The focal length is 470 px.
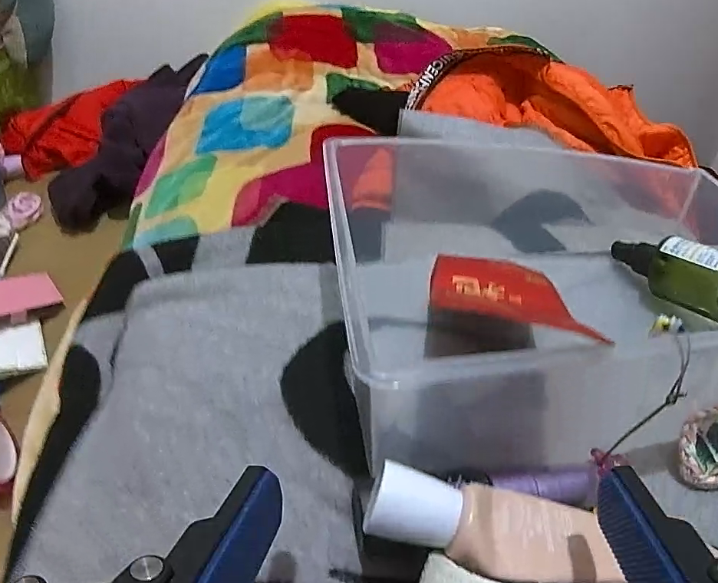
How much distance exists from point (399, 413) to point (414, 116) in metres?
0.329

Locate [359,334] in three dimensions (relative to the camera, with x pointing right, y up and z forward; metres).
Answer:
(0.000, -0.011, 0.123)

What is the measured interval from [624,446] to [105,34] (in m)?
1.864

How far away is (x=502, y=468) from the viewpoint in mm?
155

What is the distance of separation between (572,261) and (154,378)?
25.3 centimetres

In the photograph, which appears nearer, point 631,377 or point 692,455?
point 631,377

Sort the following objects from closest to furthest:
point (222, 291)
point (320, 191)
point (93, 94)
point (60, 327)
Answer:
point (222, 291) < point (320, 191) < point (60, 327) < point (93, 94)

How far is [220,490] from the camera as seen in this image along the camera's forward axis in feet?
0.518

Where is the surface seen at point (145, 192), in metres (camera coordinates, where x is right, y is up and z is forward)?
(-0.272, 0.128, 0.545)

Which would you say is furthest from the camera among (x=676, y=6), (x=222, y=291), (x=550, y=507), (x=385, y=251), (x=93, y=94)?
(x=676, y=6)

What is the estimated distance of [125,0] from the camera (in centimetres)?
126.9

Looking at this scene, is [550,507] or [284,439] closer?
[550,507]

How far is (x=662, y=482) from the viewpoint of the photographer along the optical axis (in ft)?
0.510

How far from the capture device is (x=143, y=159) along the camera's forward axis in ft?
2.356

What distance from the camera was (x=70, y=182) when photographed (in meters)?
0.708

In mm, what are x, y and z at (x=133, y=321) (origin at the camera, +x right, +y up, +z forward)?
(-121, -13, 231)

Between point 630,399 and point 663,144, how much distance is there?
568mm

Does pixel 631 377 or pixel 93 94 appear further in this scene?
pixel 93 94

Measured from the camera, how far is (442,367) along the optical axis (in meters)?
0.116

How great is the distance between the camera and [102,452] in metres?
0.172

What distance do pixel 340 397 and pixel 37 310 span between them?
0.569 m

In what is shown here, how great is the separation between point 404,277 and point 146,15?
1651mm

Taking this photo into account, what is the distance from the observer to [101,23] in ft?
4.266
